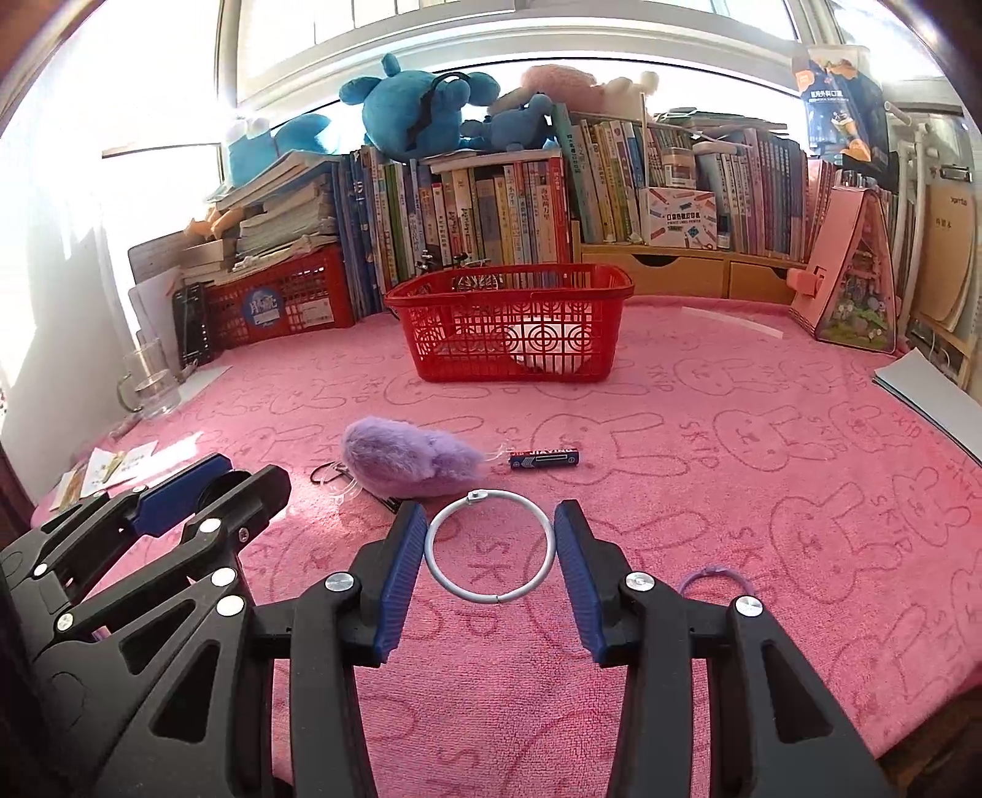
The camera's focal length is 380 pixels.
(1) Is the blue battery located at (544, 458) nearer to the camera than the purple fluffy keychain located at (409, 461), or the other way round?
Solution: purple fluffy keychain
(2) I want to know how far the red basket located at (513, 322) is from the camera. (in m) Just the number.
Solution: 0.296
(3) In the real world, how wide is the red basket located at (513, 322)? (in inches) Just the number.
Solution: 7.4
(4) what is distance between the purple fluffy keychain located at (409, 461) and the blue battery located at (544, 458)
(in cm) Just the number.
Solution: 9.2
